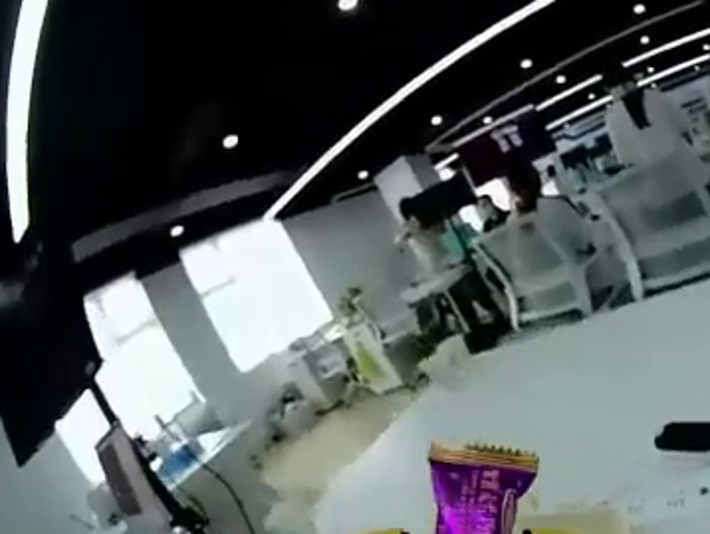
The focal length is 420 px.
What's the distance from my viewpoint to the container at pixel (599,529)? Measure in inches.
Approximately 10.7 in.
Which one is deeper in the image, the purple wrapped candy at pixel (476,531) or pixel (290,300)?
Pixel (290,300).
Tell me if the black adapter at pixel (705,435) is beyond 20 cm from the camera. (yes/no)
Yes.
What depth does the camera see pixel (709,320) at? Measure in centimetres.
Approximately 49.4 cm.
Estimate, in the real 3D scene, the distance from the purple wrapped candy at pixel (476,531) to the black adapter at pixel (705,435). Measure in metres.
Approximately 0.373 m.
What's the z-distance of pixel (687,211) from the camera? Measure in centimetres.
Approximately 122.9 cm.
